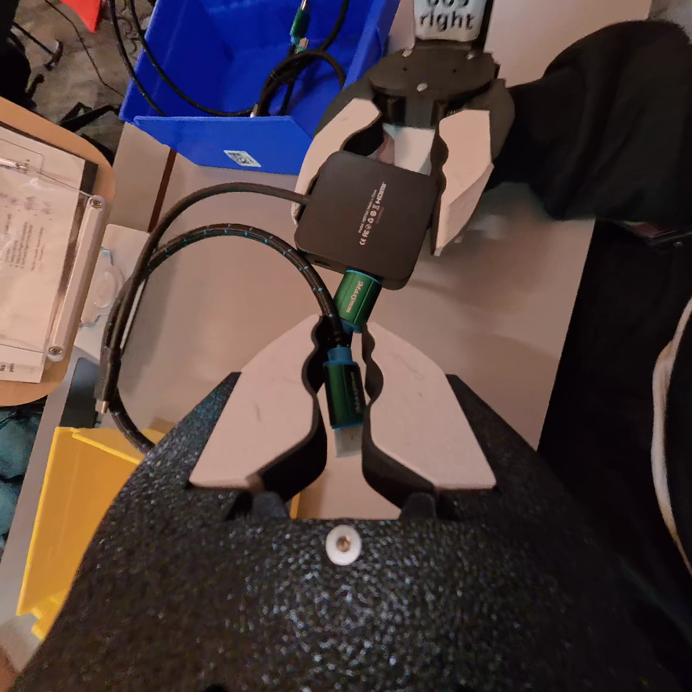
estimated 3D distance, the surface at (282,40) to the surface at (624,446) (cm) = 64
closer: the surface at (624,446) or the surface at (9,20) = surface at (624,446)
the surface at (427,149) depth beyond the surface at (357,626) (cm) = 15
